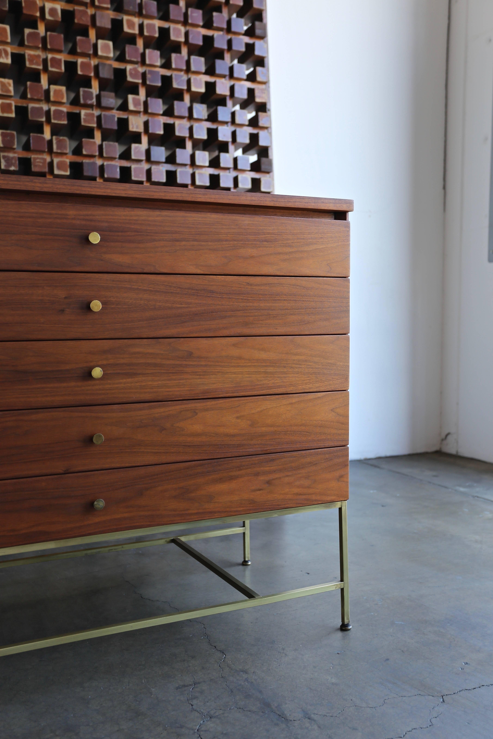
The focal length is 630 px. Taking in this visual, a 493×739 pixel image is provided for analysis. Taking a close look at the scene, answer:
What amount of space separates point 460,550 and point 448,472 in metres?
1.35

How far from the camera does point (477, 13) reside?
12.6ft

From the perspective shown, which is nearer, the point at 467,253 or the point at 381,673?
the point at 381,673

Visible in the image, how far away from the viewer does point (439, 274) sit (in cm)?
416

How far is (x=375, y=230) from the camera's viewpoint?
12.8 ft

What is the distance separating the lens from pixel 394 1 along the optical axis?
3.85m

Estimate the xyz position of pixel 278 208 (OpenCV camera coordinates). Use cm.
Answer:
(8, -41, 160)

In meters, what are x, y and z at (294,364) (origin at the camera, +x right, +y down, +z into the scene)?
(0.13, -0.01, 1.62)

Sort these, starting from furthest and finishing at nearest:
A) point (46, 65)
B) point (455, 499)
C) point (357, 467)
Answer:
point (357, 467)
point (455, 499)
point (46, 65)

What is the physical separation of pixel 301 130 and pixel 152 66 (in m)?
1.23

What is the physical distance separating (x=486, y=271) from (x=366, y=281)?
2.42 ft

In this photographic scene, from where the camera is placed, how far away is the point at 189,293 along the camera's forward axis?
1.50 m

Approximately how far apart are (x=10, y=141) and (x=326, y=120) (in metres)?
1.99

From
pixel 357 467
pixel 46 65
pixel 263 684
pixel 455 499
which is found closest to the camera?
pixel 263 684

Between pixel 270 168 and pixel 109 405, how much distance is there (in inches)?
69.6

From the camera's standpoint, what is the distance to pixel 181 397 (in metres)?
1.50

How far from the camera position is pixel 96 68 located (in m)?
2.52

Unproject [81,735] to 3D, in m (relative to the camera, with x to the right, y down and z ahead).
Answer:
(-0.33, 0.74, 1.26)

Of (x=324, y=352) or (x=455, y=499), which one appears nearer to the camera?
(x=324, y=352)

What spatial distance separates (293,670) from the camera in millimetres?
1511

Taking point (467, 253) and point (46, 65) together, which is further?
point (467, 253)

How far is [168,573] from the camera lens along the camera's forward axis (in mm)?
2123

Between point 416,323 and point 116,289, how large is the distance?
3.01m
